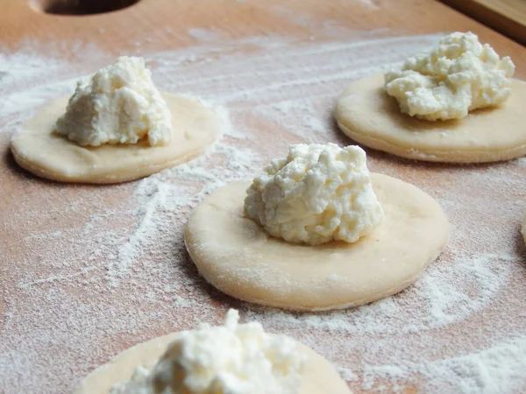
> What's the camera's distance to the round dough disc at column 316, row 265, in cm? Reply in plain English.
The camera is separated from the round dough disc at column 316, row 265 by 29.9 cm.
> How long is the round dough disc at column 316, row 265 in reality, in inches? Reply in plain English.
Taking its longest dimension, the round dough disc at column 316, row 265 measures about 3.2 in.
